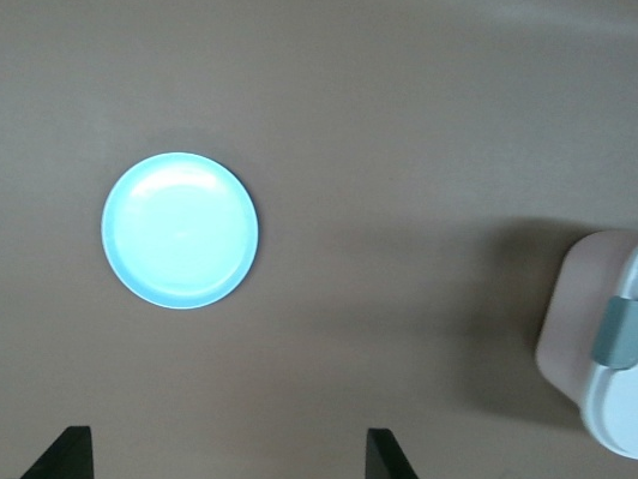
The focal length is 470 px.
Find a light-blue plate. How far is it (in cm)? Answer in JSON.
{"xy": [180, 232], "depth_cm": 56.7}
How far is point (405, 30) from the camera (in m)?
0.524
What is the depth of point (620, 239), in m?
0.474
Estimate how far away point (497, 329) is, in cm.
58.2
